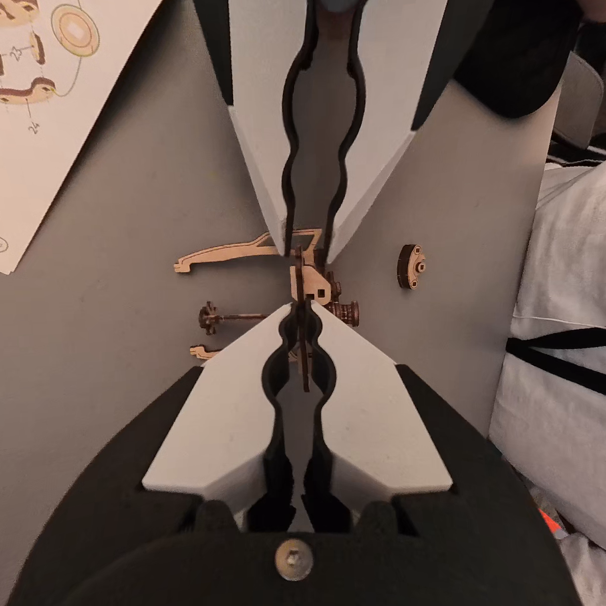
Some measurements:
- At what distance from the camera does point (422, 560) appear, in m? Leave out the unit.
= 0.046
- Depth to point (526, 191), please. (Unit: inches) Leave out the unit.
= 11.6
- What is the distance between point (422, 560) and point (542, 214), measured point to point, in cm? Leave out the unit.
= 34.2
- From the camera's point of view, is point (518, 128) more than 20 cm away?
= Yes.
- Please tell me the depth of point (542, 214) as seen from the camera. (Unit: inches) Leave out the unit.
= 11.8
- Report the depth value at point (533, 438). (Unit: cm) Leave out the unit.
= 28.7
